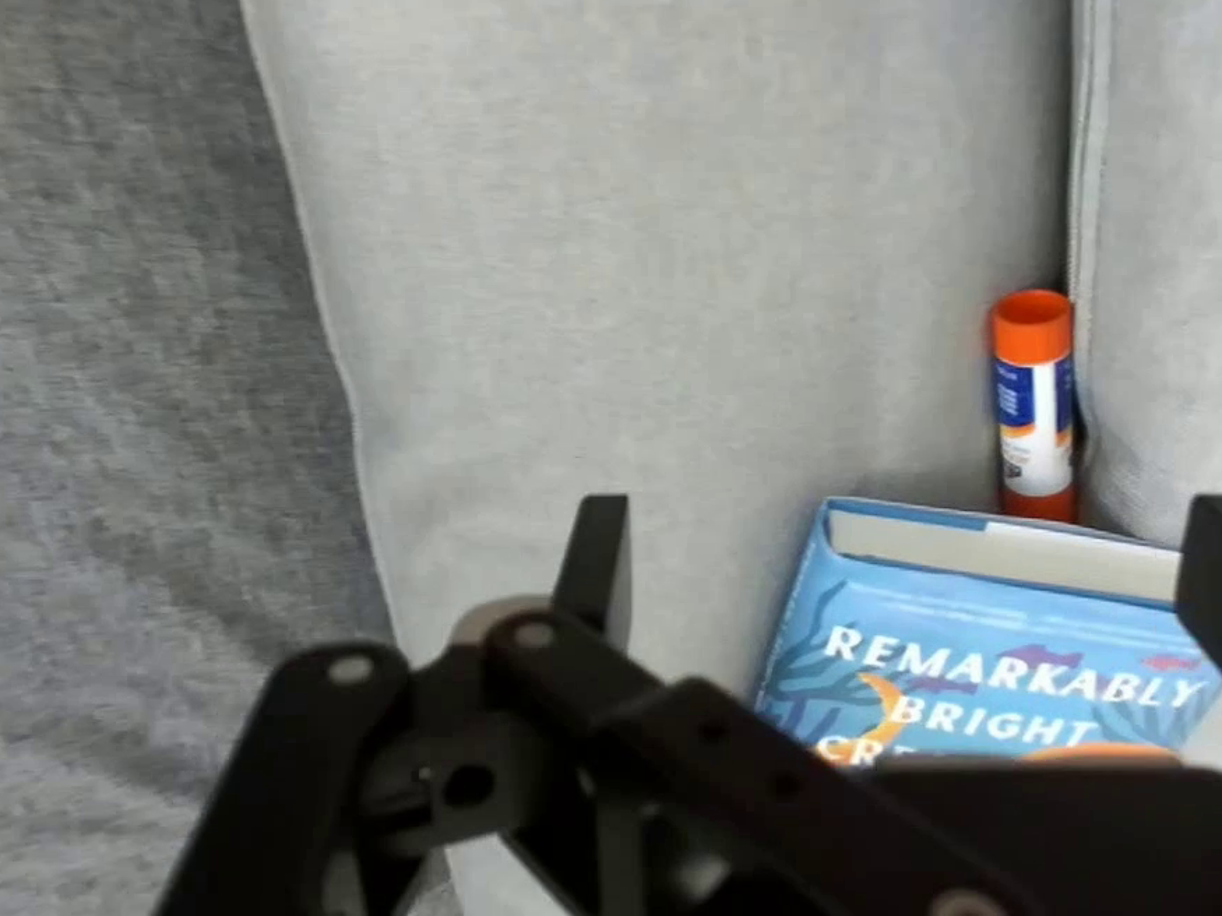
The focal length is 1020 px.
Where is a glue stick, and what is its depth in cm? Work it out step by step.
Pixel: (1035, 400)
Edge pixels: (997, 407), (1073, 405)
Span in pixels = sqrt((1073 - 997)**2 + (407 - 405)**2) = 76 px
Physical span ~ 2.8 cm
Distance from the camera = focal length * physical span / span in pixels = 1020 * 2.8 / 76 = 37.6 cm
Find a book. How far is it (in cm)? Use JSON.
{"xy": [1004, 677], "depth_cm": 36.4}
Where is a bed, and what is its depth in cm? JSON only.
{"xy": [67, 400], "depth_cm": 50.1}
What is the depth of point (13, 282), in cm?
46.0
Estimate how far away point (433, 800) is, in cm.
11.2
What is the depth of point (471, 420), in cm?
34.7
